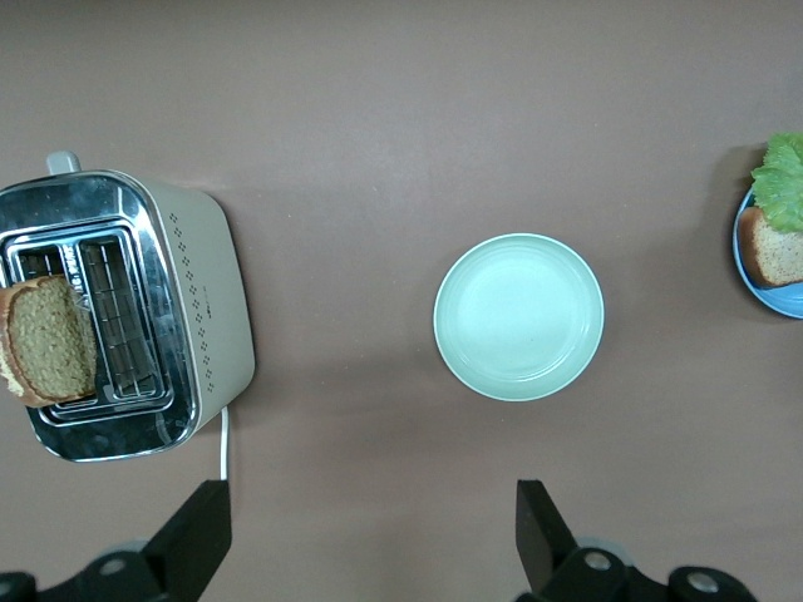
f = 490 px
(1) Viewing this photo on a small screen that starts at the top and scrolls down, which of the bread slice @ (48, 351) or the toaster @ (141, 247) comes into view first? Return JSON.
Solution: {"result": "the toaster"}
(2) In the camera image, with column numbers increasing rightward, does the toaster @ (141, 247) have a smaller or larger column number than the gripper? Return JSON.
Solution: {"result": "smaller"}
